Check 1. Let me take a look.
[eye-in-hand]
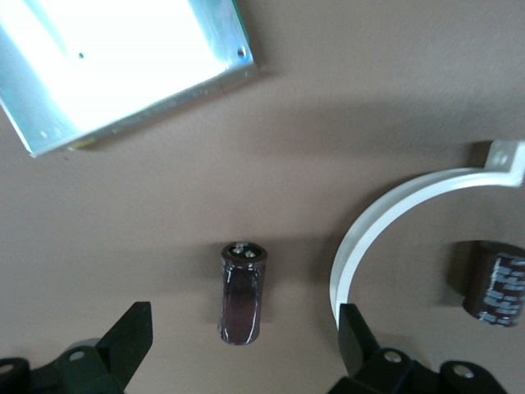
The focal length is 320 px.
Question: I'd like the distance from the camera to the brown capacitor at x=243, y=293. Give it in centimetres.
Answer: Along the camera's viewing axis, the brown capacitor at x=243, y=293 is 20.0 centimeters out.

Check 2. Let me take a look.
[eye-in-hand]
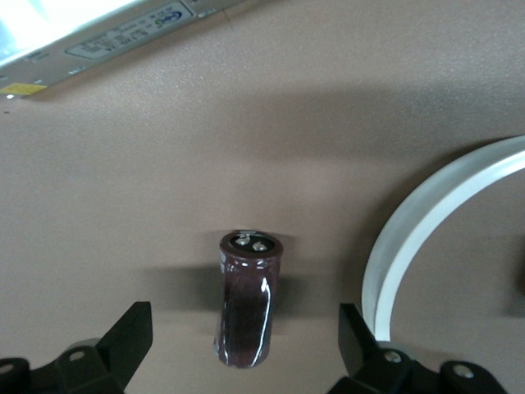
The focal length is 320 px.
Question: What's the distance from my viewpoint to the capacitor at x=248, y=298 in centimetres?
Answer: The distance from the camera to the capacitor at x=248, y=298 is 14.5 centimeters.

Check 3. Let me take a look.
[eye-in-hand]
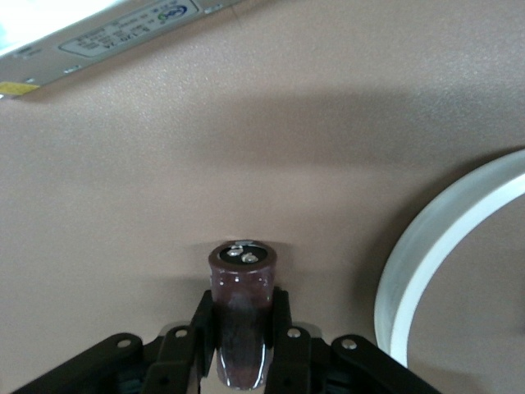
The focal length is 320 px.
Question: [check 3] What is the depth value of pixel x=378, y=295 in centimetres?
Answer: In camera coordinates, pixel x=378, y=295 has a depth of 15.3 centimeters.

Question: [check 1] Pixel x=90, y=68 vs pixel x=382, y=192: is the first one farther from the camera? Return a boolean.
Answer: false

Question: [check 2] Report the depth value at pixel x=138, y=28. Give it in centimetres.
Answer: The distance between the lens and pixel x=138, y=28 is 11.8 centimeters.

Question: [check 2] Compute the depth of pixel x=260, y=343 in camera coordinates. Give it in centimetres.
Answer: Seen from the camera, pixel x=260, y=343 lies at a depth of 15.3 centimeters.

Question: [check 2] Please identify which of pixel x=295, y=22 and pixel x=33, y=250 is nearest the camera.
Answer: Weighing pixel x=295, y=22 against pixel x=33, y=250 for camera distance, the nearer is pixel x=295, y=22.

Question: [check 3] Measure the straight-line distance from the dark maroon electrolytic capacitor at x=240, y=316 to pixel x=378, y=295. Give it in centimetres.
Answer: The distance separating the dark maroon electrolytic capacitor at x=240, y=316 and pixel x=378, y=295 is roughly 6.7 centimeters.

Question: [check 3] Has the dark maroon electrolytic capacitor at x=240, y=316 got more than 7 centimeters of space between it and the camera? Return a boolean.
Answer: true

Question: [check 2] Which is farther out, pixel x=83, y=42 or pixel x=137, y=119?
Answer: Seen from the camera, of pixel x=83, y=42 and pixel x=137, y=119 the further one is pixel x=137, y=119.

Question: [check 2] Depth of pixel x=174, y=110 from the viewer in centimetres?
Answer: The range from the camera to pixel x=174, y=110 is 14.7 centimeters.

